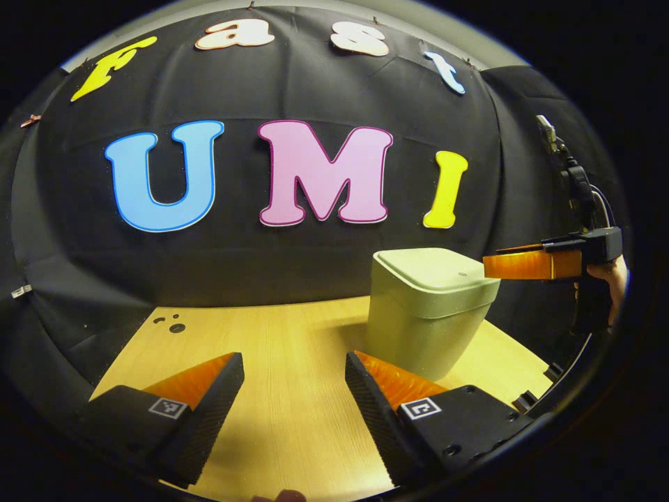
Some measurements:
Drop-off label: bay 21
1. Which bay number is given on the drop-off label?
Bay 21
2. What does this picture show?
A wide-angle view shows two black and orange gripper jaws over a light wooden table with a pale green bin on it, while another gripper reaches in from the right and colourful letters hang on a black cloth behind.
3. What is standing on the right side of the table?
It is a pale green bin with a lid.
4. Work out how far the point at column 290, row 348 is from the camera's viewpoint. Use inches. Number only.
19.4
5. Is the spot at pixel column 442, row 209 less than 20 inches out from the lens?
No
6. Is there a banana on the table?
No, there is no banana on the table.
